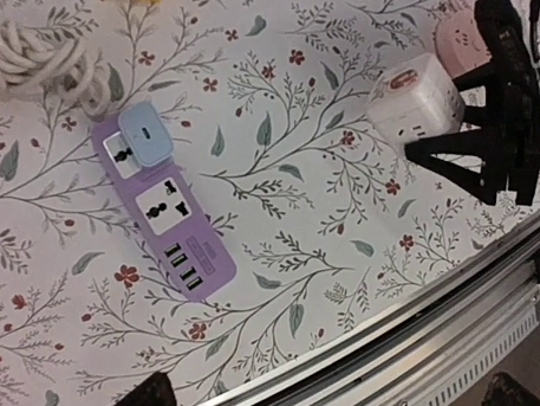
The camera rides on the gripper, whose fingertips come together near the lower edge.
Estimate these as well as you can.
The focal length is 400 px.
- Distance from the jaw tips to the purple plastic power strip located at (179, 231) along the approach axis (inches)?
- Something like 7.5 inches.
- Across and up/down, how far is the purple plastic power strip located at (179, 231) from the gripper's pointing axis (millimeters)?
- Shift 115 millimeters to the left and 63 millimeters down.
